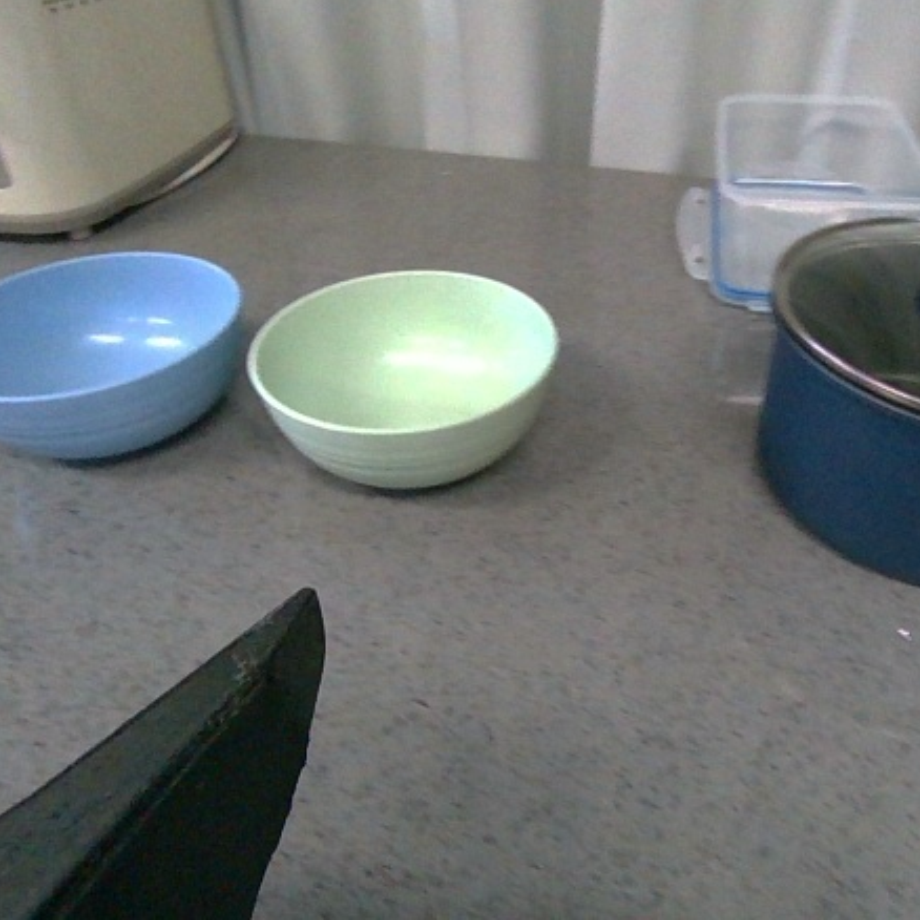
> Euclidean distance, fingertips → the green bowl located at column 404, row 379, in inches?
13.6 inches
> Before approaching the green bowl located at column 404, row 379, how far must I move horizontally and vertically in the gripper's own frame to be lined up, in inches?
4.0 inches to the left, then 4.9 inches down
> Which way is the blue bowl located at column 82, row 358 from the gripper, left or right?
left
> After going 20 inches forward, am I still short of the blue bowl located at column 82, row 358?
no
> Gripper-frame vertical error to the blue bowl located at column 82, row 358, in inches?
4.4 inches down
